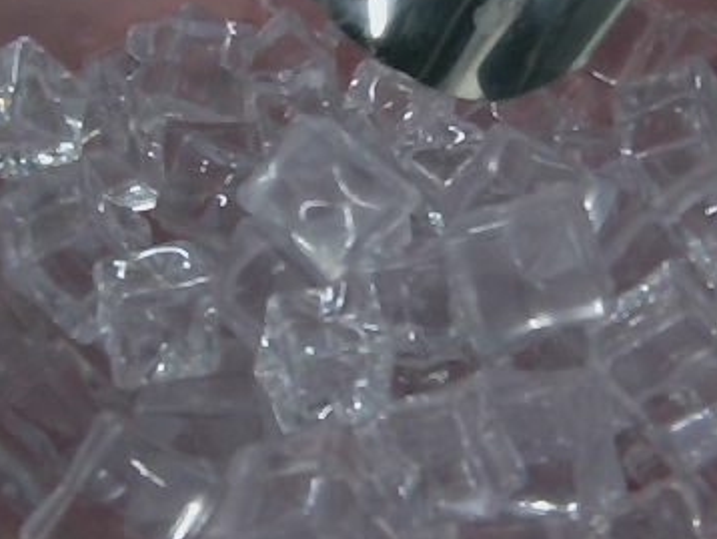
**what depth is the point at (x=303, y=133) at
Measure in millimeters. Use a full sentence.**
The distance from the camera to the point at (x=303, y=133) is 185 millimeters.

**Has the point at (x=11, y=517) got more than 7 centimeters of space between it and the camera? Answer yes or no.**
yes

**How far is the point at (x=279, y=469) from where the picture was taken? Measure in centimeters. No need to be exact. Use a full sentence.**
Looking through the camera, the point at (x=279, y=469) is about 15 centimeters away.

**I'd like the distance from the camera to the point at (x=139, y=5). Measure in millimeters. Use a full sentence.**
From the lens, the point at (x=139, y=5) is about 223 millimeters away.

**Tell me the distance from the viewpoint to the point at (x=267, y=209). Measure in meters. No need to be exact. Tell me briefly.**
The point at (x=267, y=209) is at a depth of 0.18 meters.

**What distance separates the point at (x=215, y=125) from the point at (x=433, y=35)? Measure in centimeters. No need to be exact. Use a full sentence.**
A straight line from the point at (x=215, y=125) to the point at (x=433, y=35) would be 7 centimeters long.

